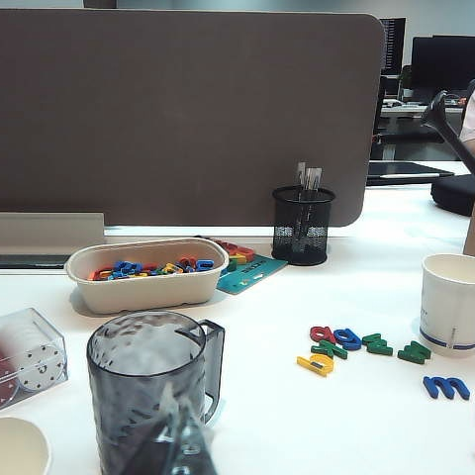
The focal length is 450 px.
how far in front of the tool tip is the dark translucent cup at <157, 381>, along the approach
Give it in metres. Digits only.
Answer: 0.113
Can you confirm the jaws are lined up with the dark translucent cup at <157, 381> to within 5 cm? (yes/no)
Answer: no
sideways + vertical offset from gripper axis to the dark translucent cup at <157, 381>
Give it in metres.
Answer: 0.029 to the left, 0.124 down
